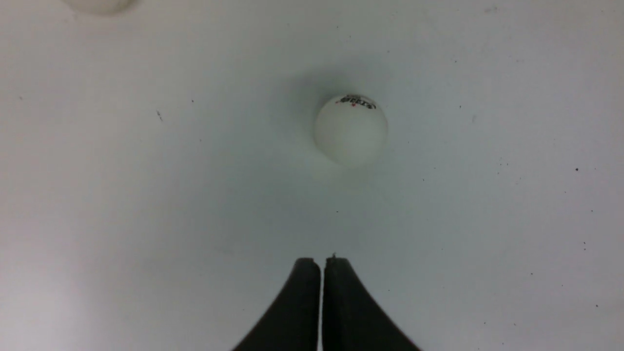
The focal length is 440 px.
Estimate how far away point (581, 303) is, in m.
0.32
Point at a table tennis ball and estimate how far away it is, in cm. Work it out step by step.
Location: (352, 122)
Edges: (337, 163), (365, 97)
Span in pixels = sqrt((365 - 337)**2 + (163 - 97)**2) = 72 px
True span ~ 3.9 cm
Distance = focal length * true span / span in pixels = 440 * 3.9 / 72 = 23.8 cm
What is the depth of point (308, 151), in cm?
25.2
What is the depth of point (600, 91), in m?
0.34
